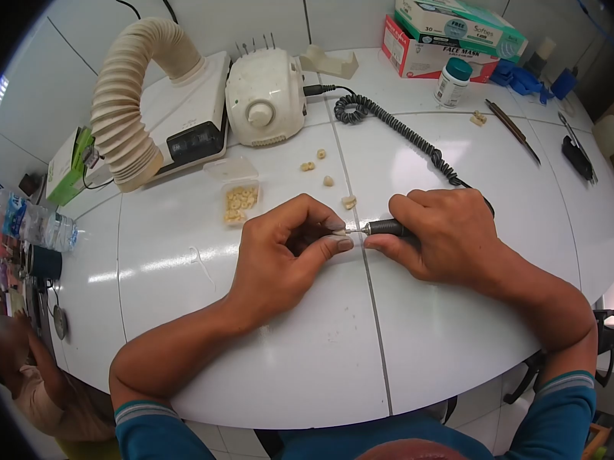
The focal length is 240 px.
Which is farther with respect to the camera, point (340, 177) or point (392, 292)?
point (340, 177)

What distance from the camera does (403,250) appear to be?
0.215m

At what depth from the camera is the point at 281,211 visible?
0.661 ft

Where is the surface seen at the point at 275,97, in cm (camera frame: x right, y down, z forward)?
(-4.1, -16.3, 25.5)

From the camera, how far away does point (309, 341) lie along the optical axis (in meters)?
0.245

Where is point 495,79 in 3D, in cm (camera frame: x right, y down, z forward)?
(36.8, -31.1, 28.2)

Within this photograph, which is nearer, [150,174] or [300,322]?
[150,174]

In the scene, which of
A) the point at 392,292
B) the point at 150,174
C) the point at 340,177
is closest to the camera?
the point at 150,174

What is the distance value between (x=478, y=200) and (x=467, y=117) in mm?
195

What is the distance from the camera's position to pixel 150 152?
0.620ft

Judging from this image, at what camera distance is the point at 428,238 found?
0.192m

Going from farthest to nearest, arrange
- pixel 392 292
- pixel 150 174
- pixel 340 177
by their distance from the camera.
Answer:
pixel 340 177 → pixel 392 292 → pixel 150 174

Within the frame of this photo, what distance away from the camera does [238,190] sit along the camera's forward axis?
293mm

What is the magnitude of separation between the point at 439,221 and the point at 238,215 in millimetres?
228

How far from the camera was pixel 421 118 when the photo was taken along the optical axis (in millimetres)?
292

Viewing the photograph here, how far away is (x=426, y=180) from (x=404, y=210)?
0.330ft

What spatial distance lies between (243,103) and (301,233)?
17.9 centimetres

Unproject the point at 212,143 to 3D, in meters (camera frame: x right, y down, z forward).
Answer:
(-0.122, -0.111, 0.271)

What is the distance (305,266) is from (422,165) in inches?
8.14

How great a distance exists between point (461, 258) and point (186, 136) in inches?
13.61

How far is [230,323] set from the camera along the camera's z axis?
0.206 metres

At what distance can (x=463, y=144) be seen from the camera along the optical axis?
10.63 inches
